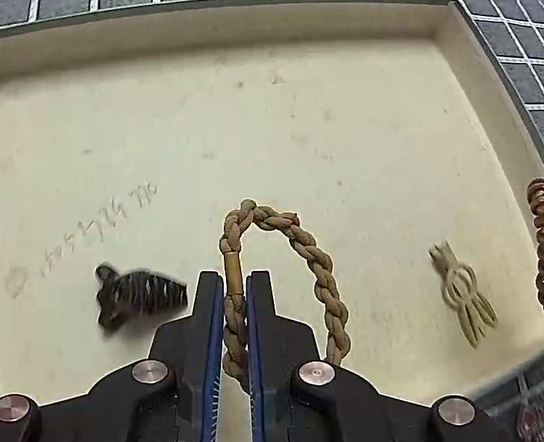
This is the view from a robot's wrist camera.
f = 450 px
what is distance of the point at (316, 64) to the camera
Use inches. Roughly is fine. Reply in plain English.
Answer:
Maybe 9 in.
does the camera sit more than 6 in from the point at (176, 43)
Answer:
yep
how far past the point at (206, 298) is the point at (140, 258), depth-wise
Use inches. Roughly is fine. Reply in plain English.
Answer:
I'd say 3 in.
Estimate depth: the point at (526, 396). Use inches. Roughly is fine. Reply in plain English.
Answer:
The point at (526, 396) sits about 8 in away.
